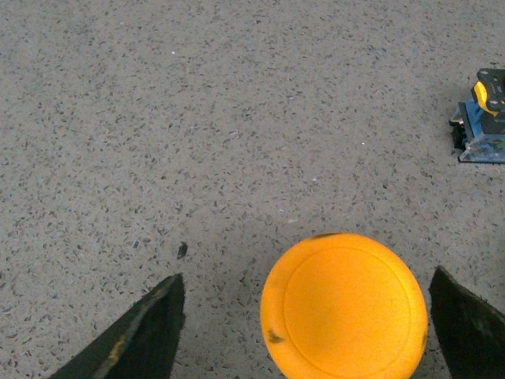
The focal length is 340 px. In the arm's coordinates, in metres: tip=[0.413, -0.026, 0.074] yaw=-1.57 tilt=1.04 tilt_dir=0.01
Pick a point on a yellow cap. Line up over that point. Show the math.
Yellow cap: pixel (342, 319)
Spot straight below the gripper: (299, 282)
Error right in the image: about 0.007 m
Error up in the image: about -0.015 m
Image right, in the arm's axes = (cos(yaw), sin(yaw)) = (cos(-1.57), sin(-1.57)) = (0.001, -1.000)
Image up, in the arm's axes = (-sin(yaw), cos(yaw)) = (1.000, 0.001)
Move = error right * image right + error up * image up = 0.007 * (0.001, -1.000) + (-0.015) * (1.000, 0.001) = (-0.015, -0.007) m
Goal = tip + move = (0.413, -0.026) + (-0.015, -0.007) = (0.398, -0.033) m
Length of the move = sqrt((-0.015)^2 + (-0.007)^2) = 0.017 m
Lined up before moving (within 0.02 m)? 0.017 < 0.02, so yes
